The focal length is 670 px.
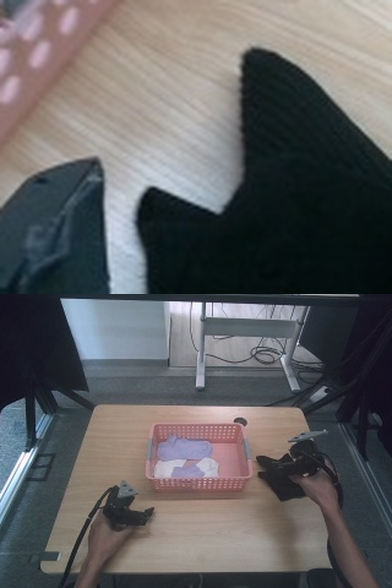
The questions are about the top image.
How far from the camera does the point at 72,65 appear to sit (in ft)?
0.776

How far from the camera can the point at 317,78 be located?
0.237 meters

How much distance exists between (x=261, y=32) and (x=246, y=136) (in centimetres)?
4.4

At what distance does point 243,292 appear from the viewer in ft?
0.657

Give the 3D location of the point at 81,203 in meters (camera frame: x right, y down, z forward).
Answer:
(-0.015, 0.007, 0.088)

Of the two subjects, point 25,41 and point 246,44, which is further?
point 246,44

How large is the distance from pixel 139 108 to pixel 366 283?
95 millimetres

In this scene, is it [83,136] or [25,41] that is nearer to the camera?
[25,41]

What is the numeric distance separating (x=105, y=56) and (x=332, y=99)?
0.081 metres

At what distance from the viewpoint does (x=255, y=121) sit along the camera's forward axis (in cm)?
22.3

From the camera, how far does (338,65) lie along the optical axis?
23.9 cm

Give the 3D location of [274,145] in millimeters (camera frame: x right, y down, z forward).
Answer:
(26, 0, 218)

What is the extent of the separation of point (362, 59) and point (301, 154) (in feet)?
0.164

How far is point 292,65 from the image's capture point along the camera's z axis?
0.766 feet

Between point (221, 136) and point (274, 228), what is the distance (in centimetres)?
3.9

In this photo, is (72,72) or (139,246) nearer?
(139,246)

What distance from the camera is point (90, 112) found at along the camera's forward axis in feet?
0.753

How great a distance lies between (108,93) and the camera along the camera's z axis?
23.3 centimetres

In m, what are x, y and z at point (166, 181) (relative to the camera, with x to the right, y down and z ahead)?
(-0.009, 0.012, 0.220)

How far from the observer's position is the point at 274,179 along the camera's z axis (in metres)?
0.212

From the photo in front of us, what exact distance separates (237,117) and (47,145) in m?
0.064
